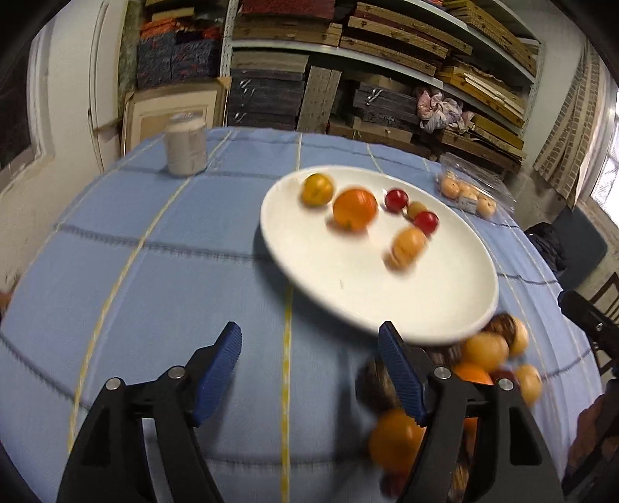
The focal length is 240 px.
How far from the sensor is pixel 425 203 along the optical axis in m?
0.299

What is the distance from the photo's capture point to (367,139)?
3.763 ft

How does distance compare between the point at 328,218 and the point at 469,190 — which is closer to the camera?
the point at 328,218

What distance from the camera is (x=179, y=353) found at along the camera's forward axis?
139 millimetres

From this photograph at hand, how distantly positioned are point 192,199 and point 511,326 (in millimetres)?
377

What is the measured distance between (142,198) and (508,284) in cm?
52.0

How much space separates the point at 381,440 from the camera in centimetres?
9.7

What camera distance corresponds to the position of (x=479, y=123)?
948 millimetres

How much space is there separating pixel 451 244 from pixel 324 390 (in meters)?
0.238

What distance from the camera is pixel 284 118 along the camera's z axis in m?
1.107

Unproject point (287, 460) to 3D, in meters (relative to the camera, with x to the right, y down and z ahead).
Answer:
(-0.014, 0.117, 0.105)

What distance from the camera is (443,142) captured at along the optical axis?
1033mm

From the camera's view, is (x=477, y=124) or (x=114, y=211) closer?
(x=114, y=211)

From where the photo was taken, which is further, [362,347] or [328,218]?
[328,218]

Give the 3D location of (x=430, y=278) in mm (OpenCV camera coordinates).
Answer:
(122, 16, 222)

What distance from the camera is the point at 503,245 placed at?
328 millimetres

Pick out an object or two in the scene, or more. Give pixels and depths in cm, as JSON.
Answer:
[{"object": "yellow-orange fruit", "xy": [317, 189], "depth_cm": 25.4}, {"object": "white oval plate", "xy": [348, 294], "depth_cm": 18.8}, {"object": "speckled tan fruit", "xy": [407, 246], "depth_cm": 20.6}]

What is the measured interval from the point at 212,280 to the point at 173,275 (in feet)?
0.124
